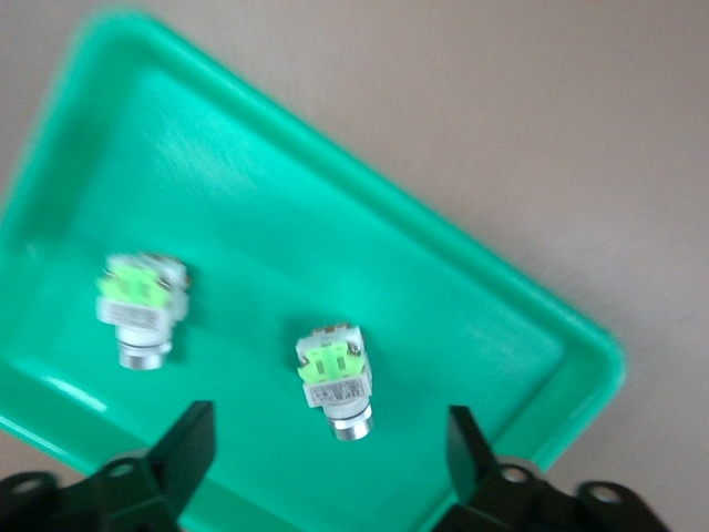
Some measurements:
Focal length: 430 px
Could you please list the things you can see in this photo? I can see a green tray, two small white and bright green parts with silvery ends, two black gripper fingers and a plain greyish-brown surface.
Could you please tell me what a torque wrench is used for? Tightening fasteners to a set torque.
Depth estimate for the spot at (392,104), please. Use cm. Tell me briefly. That's 23.0 centimeters.
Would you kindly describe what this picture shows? A black gripper is positioned over a green tray that holds two small white and bright green components with shiny metallic ends.
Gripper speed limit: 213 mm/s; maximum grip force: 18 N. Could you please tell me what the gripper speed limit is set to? It is 213 mm/s.
